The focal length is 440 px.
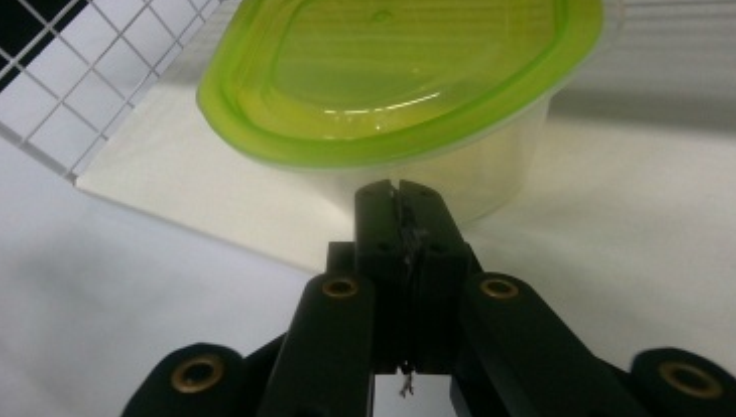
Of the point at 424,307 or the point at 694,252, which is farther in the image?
the point at 694,252

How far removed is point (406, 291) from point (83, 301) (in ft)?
0.603

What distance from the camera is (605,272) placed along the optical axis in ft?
0.407

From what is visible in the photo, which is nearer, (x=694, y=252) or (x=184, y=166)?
(x=694, y=252)

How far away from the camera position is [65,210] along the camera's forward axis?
0.787 ft

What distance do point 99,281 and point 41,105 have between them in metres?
0.205

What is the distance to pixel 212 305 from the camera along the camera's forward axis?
0.575 feet

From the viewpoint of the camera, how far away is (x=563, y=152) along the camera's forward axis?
147 mm

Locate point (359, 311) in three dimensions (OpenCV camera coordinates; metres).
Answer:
(-0.001, 0.016, 0.067)

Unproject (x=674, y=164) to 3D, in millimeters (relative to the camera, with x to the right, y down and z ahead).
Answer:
(91, -13, 134)

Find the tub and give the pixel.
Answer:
(408, 61)

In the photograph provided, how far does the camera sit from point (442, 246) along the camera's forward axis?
0.079m

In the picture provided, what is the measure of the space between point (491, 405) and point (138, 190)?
0.635 ft

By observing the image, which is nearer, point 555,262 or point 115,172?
point 555,262

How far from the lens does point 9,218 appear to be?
25.4cm

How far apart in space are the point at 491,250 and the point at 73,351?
17.8 cm

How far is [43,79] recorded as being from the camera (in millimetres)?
346

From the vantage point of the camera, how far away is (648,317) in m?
0.115
